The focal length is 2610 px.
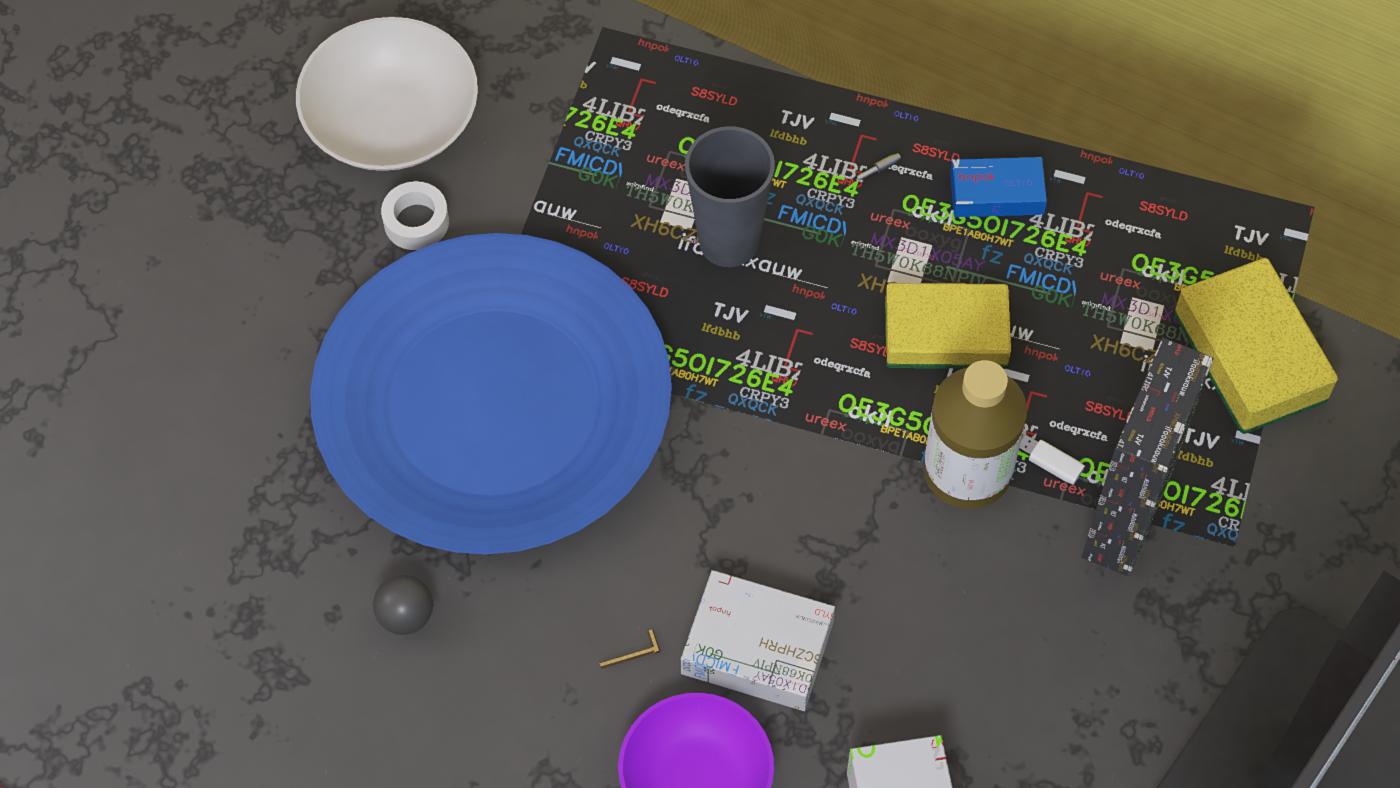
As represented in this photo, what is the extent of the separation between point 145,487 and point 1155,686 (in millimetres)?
749

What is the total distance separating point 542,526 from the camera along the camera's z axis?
1892 millimetres

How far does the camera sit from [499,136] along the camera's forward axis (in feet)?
6.782

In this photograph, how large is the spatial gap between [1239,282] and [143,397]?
2.713 ft

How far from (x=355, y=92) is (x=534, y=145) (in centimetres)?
15.1

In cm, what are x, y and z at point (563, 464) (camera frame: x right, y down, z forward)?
(-10.1, 5.2, 193.1)

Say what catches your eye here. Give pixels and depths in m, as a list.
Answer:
- sponge [946,325]: 1.955 m
- plug [1051,459]: 1.924 m

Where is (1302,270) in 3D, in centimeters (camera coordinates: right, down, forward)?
(60.3, -12.4, 261.7)

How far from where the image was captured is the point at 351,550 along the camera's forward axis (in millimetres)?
1905

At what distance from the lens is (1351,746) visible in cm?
182.1

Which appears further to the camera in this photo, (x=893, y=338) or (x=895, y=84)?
(x=895, y=84)

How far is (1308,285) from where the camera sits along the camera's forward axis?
8.640ft

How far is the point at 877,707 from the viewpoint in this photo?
184.7 centimetres

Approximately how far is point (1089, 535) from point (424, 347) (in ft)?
1.697

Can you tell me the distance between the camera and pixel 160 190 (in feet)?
6.713

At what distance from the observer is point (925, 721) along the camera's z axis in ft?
6.044

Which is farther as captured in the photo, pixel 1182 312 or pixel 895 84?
pixel 895 84

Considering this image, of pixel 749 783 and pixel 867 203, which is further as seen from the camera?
pixel 867 203
